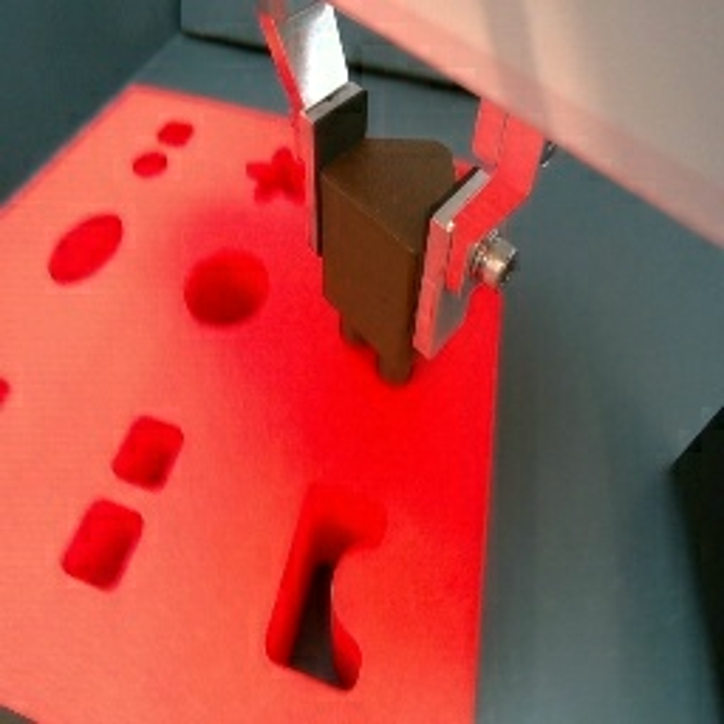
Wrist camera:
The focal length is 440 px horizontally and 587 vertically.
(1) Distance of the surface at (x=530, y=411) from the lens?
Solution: ~0.222 meters
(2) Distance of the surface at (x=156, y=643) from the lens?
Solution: ~0.118 meters
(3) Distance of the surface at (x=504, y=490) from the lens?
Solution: ~0.200 meters
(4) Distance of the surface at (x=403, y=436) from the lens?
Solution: ~0.153 meters
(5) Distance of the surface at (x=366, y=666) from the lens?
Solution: ~0.117 meters
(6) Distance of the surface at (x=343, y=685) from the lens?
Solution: ~0.150 meters
